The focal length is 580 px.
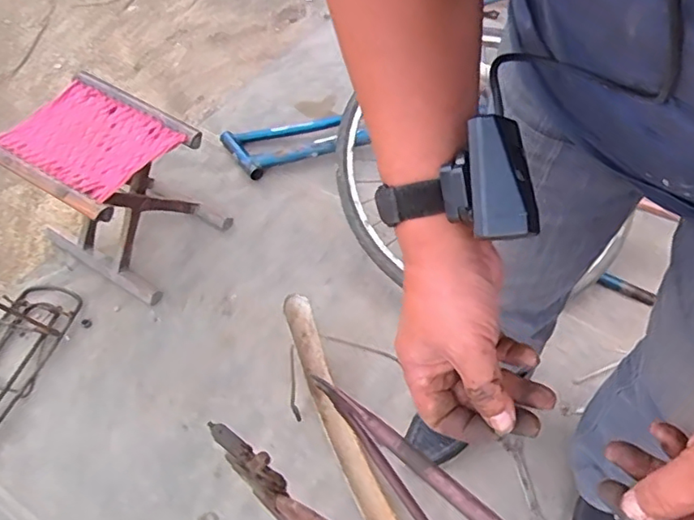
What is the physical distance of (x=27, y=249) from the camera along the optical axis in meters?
1.282

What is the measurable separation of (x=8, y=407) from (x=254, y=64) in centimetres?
103.7

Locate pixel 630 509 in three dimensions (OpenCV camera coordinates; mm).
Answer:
(160, 141, 318)

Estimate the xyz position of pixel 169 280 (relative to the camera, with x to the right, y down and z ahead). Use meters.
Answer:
(-0.366, 0.043, 1.209)

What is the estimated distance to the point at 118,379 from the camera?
1.079 m

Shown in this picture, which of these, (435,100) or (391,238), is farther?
(391,238)

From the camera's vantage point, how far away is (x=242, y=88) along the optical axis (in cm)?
156.0

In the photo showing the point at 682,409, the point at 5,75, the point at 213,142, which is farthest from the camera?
the point at 5,75

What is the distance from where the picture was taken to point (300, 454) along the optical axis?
1005mm

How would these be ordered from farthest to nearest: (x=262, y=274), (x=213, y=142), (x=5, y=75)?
(x=5, y=75) → (x=213, y=142) → (x=262, y=274)

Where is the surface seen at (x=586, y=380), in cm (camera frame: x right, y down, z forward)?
(44.8, 22.5, 105.9)

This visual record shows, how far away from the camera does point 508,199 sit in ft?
1.012

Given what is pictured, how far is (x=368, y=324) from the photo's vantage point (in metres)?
1.160

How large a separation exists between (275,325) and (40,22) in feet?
4.018

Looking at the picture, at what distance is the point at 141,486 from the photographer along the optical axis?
0.980 metres

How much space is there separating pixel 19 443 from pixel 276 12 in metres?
1.287

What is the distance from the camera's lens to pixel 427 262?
34.1 centimetres

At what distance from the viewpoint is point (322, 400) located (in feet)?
3.387

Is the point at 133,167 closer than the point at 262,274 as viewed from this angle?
Yes

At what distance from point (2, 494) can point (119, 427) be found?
207 mm

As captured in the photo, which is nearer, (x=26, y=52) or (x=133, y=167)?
(x=133, y=167)

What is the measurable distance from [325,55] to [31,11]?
875 mm

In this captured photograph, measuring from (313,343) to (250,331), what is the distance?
16.0cm
